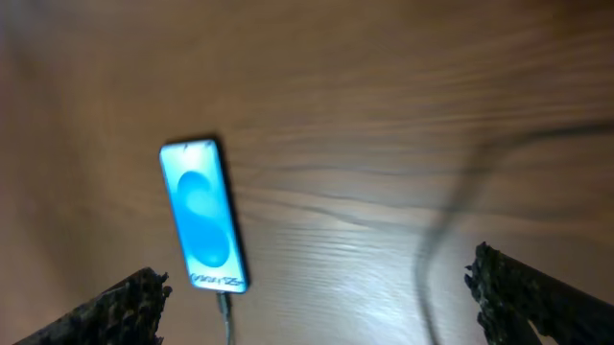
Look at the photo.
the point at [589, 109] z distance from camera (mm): 186
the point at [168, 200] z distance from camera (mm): 336
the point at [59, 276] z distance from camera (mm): 457
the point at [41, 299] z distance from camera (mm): 492
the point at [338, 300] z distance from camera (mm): 284
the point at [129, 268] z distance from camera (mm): 389
